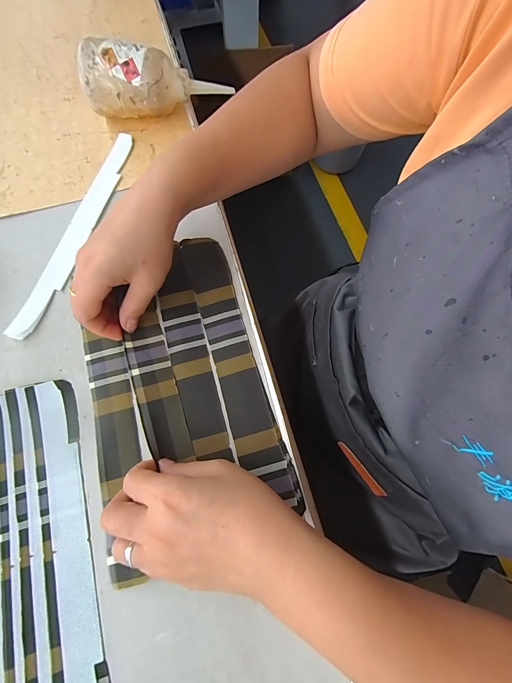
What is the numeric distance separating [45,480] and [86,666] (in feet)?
0.419

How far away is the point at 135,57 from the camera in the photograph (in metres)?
0.306

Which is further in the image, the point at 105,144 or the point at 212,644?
the point at 105,144

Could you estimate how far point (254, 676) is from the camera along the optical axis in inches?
7.91

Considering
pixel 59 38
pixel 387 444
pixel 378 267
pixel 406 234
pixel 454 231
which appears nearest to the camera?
pixel 454 231

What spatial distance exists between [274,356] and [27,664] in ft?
1.202

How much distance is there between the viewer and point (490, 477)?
170 mm

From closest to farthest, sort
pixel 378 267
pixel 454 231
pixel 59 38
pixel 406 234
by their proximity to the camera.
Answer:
pixel 454 231
pixel 406 234
pixel 378 267
pixel 59 38

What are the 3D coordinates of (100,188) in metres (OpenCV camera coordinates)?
(-0.171, -0.168, 0.325)

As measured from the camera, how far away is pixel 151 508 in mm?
178

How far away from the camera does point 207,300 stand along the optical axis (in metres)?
0.283

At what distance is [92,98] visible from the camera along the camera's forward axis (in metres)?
0.325

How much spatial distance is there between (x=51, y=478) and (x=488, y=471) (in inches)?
11.99

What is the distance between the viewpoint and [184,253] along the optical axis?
0.964ft

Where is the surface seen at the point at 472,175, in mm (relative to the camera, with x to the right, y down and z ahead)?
(119, -92, 169)

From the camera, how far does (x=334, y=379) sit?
1.098 ft

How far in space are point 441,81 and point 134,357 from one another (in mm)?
294

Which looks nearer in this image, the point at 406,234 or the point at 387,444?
the point at 406,234

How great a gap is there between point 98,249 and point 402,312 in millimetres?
218

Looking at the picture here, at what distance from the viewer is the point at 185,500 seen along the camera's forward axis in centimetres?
17.4

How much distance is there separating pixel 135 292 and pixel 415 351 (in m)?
0.217

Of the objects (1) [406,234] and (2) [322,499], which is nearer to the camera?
(1) [406,234]

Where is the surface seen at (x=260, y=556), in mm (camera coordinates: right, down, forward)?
(2, 115, 160)
